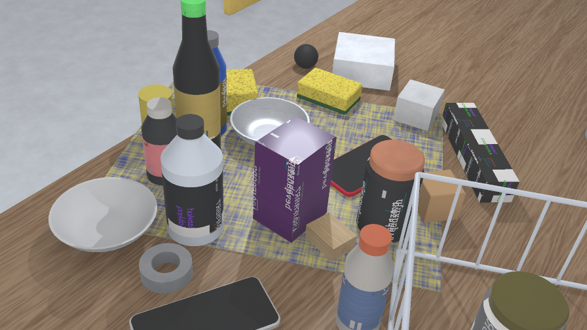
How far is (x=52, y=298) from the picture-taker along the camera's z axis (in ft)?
2.143

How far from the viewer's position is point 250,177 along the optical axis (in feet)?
2.717

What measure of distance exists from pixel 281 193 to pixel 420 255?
0.606ft

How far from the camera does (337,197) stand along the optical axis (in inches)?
31.80

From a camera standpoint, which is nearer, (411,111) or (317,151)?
(317,151)

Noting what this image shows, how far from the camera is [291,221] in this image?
715mm

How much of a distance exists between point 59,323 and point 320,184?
0.327m

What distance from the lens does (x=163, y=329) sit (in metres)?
0.622

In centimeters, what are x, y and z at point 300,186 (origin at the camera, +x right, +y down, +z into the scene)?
(0.8, 2.5, 68.8)

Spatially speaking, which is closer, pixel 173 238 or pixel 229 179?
pixel 173 238

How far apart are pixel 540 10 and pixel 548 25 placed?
0.249 feet

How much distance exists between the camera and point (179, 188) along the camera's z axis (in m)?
0.667

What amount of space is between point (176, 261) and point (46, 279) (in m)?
0.144

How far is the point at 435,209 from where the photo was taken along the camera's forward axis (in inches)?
30.17

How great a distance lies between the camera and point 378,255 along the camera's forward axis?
56.8 centimetres

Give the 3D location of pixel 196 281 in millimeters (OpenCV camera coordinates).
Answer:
(-110, 133, 684)

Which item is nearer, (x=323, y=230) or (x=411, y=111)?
(x=323, y=230)
